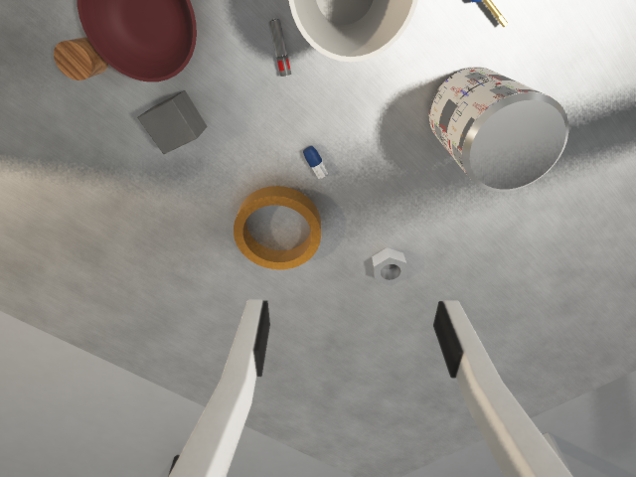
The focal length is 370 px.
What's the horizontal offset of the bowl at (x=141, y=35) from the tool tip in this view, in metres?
0.167 m left.
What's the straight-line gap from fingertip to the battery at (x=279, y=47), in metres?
0.279 m.
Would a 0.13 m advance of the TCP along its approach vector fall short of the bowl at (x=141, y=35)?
Yes.
